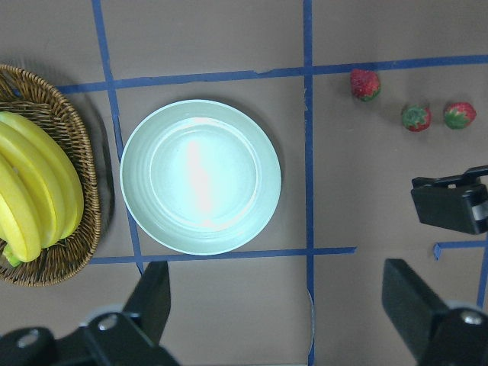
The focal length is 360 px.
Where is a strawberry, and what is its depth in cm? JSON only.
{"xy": [364, 81], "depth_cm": 39.7}
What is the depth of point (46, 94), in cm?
41.4
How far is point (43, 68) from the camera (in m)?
0.428
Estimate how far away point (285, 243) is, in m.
0.486
